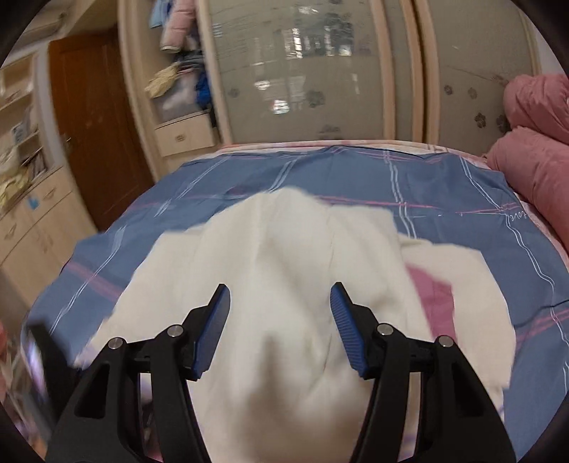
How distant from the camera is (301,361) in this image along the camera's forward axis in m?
0.151

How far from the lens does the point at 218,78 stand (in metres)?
0.794

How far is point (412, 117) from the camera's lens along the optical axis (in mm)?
729

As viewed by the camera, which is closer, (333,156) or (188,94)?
(333,156)

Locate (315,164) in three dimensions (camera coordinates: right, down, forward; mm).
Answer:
(106, -212, 647)

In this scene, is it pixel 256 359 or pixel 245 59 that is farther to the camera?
pixel 245 59

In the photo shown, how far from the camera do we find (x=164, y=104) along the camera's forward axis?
3.218 ft

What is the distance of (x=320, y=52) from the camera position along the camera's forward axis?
65.2 cm

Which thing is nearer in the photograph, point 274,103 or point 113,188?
point 274,103

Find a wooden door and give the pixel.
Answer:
[92,125]

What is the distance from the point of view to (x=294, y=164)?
65.1cm

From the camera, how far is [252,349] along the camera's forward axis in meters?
0.161

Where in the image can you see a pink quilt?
[533,150]

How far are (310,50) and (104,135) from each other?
1.746 metres

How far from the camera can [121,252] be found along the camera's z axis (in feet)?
1.251

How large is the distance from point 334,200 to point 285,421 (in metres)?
0.417

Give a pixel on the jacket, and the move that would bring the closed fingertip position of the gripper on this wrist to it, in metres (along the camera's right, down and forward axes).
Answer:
[285,285], offset (0.003, 0.012, 0.070)

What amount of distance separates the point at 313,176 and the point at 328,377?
50.1 cm

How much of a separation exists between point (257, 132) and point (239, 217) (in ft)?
2.602

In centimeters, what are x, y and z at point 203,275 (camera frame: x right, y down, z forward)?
(-8.7, 4.7, 23.3)
